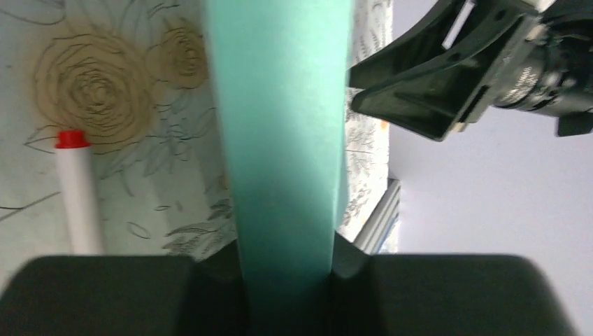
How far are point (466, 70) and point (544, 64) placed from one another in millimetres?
66

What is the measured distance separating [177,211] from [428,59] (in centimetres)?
23.9

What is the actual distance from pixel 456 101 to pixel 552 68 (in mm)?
76

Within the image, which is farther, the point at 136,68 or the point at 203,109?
the point at 203,109

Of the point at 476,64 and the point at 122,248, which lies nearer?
the point at 122,248

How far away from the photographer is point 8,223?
91 millimetres

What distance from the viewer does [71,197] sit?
0.101m

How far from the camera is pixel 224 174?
167 mm

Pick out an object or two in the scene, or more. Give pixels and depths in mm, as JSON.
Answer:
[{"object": "red-capped white pen", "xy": [77, 195], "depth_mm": 100}, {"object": "teal folder", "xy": [280, 139], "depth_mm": 50}]

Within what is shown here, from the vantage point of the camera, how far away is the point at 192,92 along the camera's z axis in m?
0.141

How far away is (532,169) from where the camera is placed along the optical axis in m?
0.446

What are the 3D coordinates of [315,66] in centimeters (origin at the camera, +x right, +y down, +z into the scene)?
(0.3, -1.6, 4.5)

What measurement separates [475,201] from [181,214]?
51.5cm

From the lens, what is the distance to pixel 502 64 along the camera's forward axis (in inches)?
7.92

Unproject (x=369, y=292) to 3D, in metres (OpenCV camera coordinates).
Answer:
(0.008, 0.014, 0.034)

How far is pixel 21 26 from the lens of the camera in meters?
0.087

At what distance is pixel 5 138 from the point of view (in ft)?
0.286

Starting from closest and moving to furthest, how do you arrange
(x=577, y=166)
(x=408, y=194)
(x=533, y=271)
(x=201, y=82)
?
(x=533, y=271) → (x=201, y=82) → (x=577, y=166) → (x=408, y=194)
